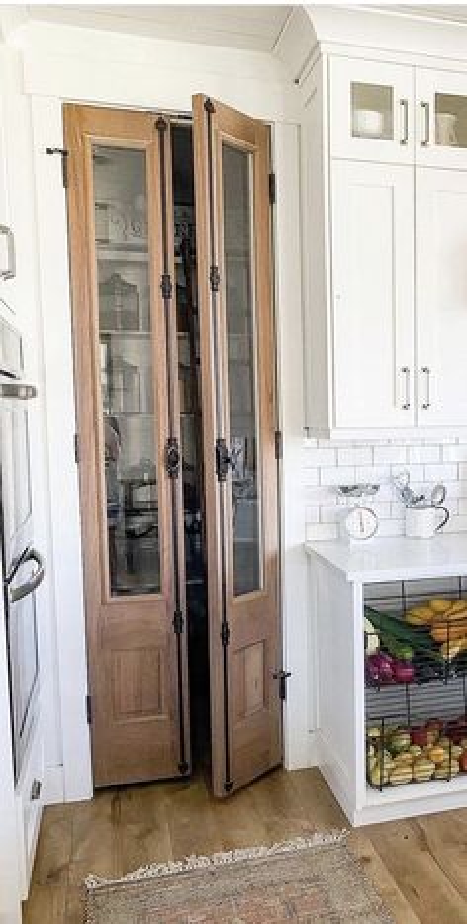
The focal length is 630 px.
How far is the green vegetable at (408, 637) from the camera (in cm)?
219.7
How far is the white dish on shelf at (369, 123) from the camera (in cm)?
209.6
